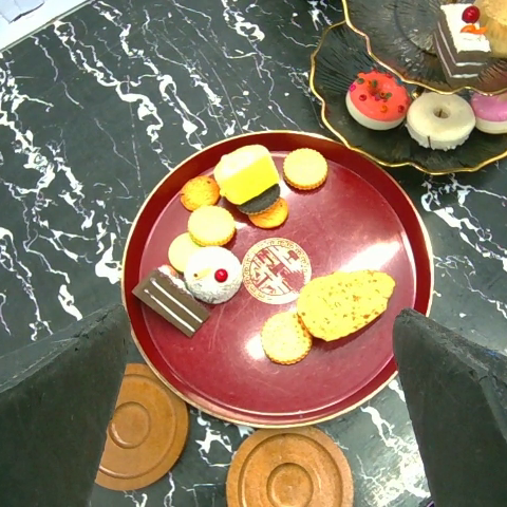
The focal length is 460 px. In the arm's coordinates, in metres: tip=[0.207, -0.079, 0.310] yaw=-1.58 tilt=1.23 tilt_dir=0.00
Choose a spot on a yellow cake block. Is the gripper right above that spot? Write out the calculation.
Yellow cake block: pixel (245, 173)
Where the gripper would land: (269, 386)
Gap right in the picture ≈ -0.024 m
Gap up in the picture ≈ 0.199 m
Picture right, in the arm's axes = (cos(yaw), sin(yaw)) = (cos(-1.58), sin(-1.58)) = (-0.009, -1.000)
Picture up, in the arm's axes = (-sin(yaw), cos(yaw)) = (1.000, -0.009)
Move = gap right * picture right + gap up * picture up = -0.024 * (-0.009, -1.000) + 0.199 * (1.000, -0.009) = (0.199, 0.022) m
Goal = tip + move = (0.207, -0.079) + (0.199, 0.022) = (0.406, -0.057) m
Length of the move = sqrt(0.199^2 + 0.022^2) = 0.200 m
Lined up (within 0.02 m)? 0.200 >= 0.02, so no
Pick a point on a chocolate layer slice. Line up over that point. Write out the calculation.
Chocolate layer slice: pixel (157, 290)
Where the gripper would land: (269, 386)
Gap right in the picture ≈ -0.103 m
Gap up in the picture ≈ 0.082 m
Picture right, in the arm's axes = (cos(yaw), sin(yaw)) = (cos(-1.58), sin(-1.58)) = (-0.009, -1.000)
Picture up, in the arm's axes = (-sin(yaw), cos(yaw)) = (1.000, -0.009)
Move = gap right * picture right + gap up * picture up = -0.103 * (-0.009, -1.000) + 0.082 * (1.000, -0.009) = (0.083, 0.102) m
Goal = tip + move = (0.207, -0.079) + (0.083, 0.102) = (0.290, 0.023) m
Length of the move = sqrt(0.083^2 + 0.102^2) = 0.132 m
Lined up before the move (within 0.02 m)? 0.132 >= 0.02, so no
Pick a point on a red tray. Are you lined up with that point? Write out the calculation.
Red tray: pixel (354, 227)
Where the gripper would land: (269, 386)
Gap right in the picture ≈ 0.088 m
Gap up in the picture ≈ 0.160 m
Picture right, in the arm's axes = (cos(yaw), sin(yaw)) = (cos(-1.58), sin(-1.58)) = (-0.009, -1.000)
Picture up, in the arm's axes = (-sin(yaw), cos(yaw)) = (1.000, -0.009)
Move = gap right * picture right + gap up * picture up = 0.088 * (-0.009, -1.000) + 0.160 * (1.000, -0.009) = (0.159, -0.089) m
Goal = tip + move = (0.207, -0.079) + (0.159, -0.089) = (0.366, -0.168) m
Length of the move = sqrt(0.159^2 + (-0.089)^2) = 0.182 m
Lined up (within 0.02 m)? 0.182 >= 0.02, so no
